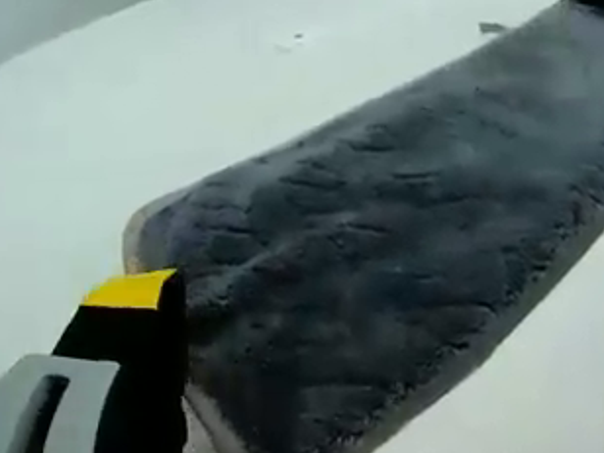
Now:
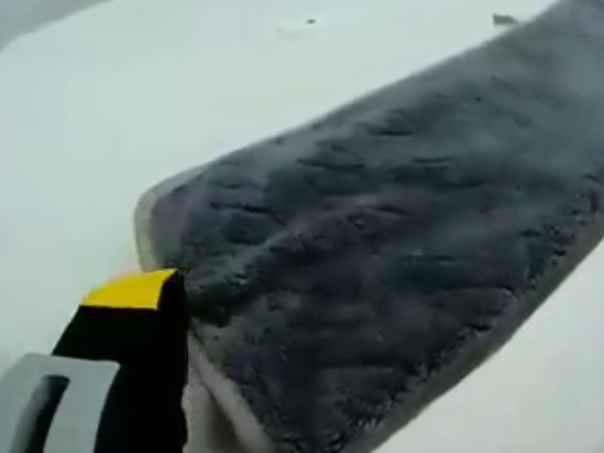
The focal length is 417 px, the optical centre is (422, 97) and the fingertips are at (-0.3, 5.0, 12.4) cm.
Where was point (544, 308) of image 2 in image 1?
[526, 323]
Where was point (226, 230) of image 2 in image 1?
[210, 251]
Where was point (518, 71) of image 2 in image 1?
[503, 81]
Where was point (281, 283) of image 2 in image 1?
[262, 302]
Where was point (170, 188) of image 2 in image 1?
[156, 209]
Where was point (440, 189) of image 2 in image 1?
[421, 204]
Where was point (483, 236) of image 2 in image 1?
[463, 251]
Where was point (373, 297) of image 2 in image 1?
[349, 315]
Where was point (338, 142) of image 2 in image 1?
[319, 159]
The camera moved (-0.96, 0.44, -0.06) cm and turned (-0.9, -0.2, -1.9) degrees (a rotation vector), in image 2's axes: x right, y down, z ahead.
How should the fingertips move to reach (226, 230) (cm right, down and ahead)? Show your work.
Same point in image 1: (210, 251)
Lens distortion: too large to triangulate
Depth: about 15.8 cm
Right of the camera: about -8.4 cm
Down from the camera: about 5.7 cm
Offset = (right, down, depth) - fingertips = (-8.4, 5.7, 15.8) - (-0.3, 5.0, 12.4) = (-8.1, 0.7, 3.4) cm
Would closing now pinch that exact spot? no
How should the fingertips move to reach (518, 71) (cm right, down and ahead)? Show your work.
Same point in image 1: (503, 81)
Lens distortion: small
Corrected for the turn = (503, 81) rotated by (0.9, 0.2, 1.9) degrees = (505, 77)
Disparity in x = 505 - 518 = -13 px
Pixels from centre = 505 - 422 = 83 px
Depth = (focal length * move right - pixels from centre * move ahead) / disparity = (417 * (-0.96) - 83 * (-0.06)) / (-13) = (-400.32 - (-4.98)) / (-13) = -395.34 / (-13) = 30.4 cm
Right of the camera: about 7.2 cm
Down from the camera: about -1.9 cm
Offset = (right, down, depth) - fingertips = (7.2, -1.9, 30.4) - (-0.3, 5.0, 12.4) = (7.5, -6.9, 18.0) cm
Would closing now pinch that exact spot? no
